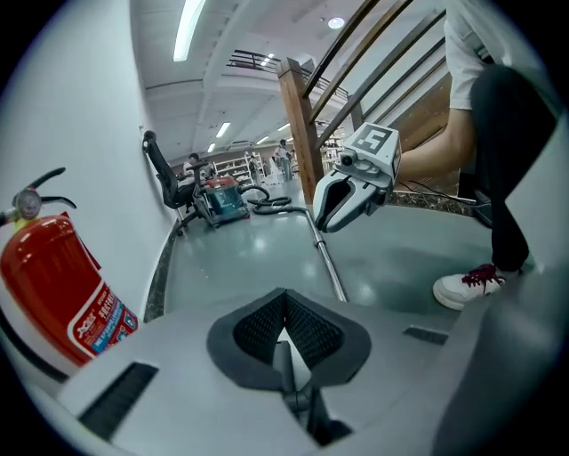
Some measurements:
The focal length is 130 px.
Operator: Between the surface at <295, 236> and the surface at <325, 289>, what's closest to the camera?
Options: the surface at <325, 289> | the surface at <295, 236>
Robot: the surface at <325, 289>
Operator: Calculate the distance from the surface at <295, 236> to the surface at <303, 185>.
Options: 15cm | 63cm | 8cm | 31cm
Robot: 63cm
Operator: Camera-to-surface at <269, 106> range?
Options: 1482cm | 359cm | 924cm | 576cm
Robot: 359cm
Operator: the depth at the surface at <303, 185>?
Options: 60cm | 121cm
Robot: 121cm
Operator: How far into the scene is the surface at <308, 206>, counting from the camera?
Options: 216cm | 379cm | 123cm
Robot: 123cm
